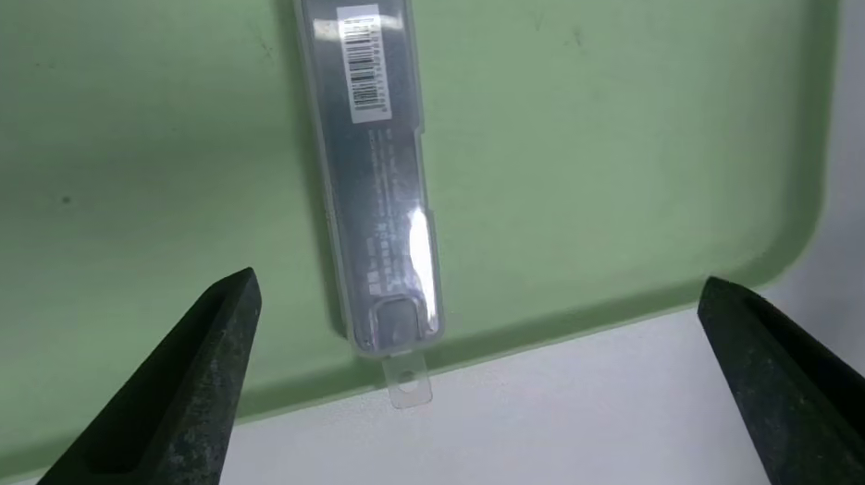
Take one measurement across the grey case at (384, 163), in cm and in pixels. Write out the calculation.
Actual size ≈ 3.3 cm
Endpoints: (321, 171), (421, 159)
Apparent size = √((421 − 321)² + (171 − 159)²) = 101 px
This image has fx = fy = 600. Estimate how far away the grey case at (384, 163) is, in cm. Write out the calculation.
Distance from the camera = focal length × actual size ÷ apparent size = 600 × 3.3 ÷ 101 = 19.6 cm
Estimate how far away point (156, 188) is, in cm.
19.3
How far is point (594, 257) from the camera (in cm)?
24.9
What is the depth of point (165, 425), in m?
0.08
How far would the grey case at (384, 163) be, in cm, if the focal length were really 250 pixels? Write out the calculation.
Distance from the camera = focal length × actual size ÷ apparent size = 250 × 3.3 ÷ 101 = 8.2 cm
